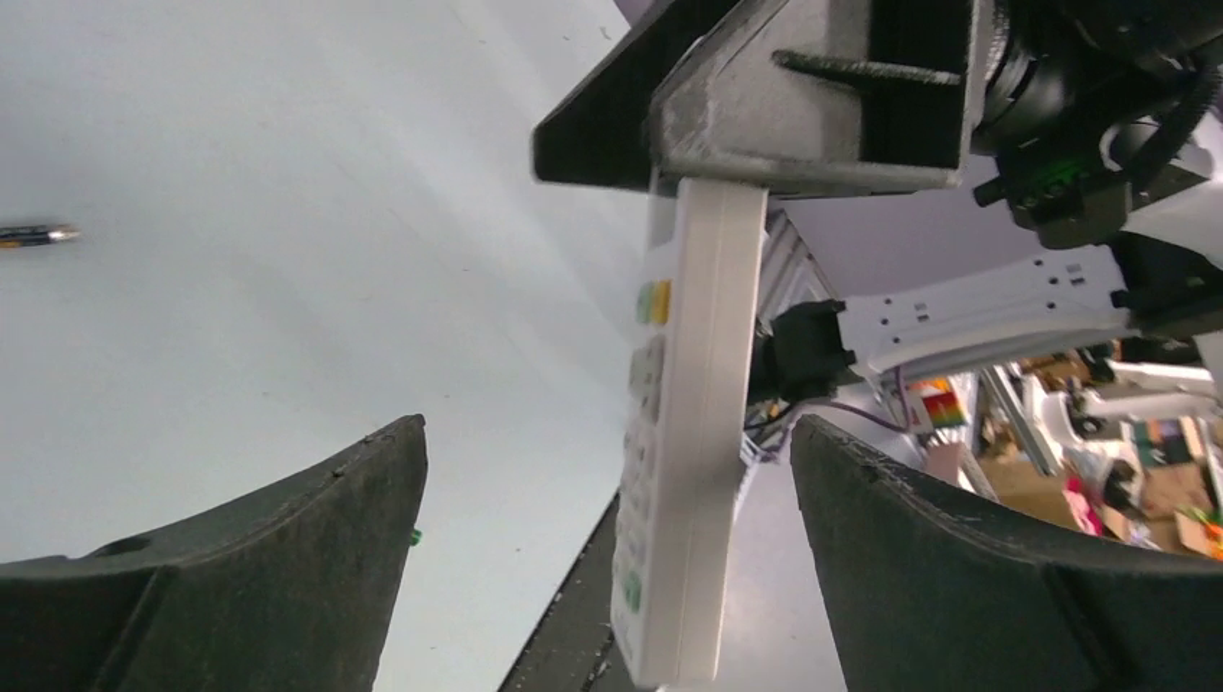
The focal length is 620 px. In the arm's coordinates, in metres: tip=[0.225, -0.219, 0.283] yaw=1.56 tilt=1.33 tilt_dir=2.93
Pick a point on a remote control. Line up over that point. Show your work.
Remote control: pixel (681, 476)
Going straight down, the gripper lands at: (609, 426)
Gap right in the image ≈ 0.009 m
Gap up in the image ≈ -0.013 m
Image right, in the arm's axes = (cos(yaw), sin(yaw)) = (cos(1.56), sin(1.56)) = (0.011, 1.000)
Image up, in the arm's axes = (-sin(yaw), cos(yaw)) = (-1.000, 0.011)
Move = gap right × image right + gap up × image up = 0.009 × (0.011, 1.000) + (-0.013) × (-1.000, 0.011) = (0.013, 0.009) m
Target = tip + move = (0.225, -0.219) + (0.013, 0.009) = (0.238, -0.210) m
Distance to move = √(0.013² + 0.009²) = 0.016 m
Lined up already (within 0.02 m)? 0.016 < 0.02, so yes
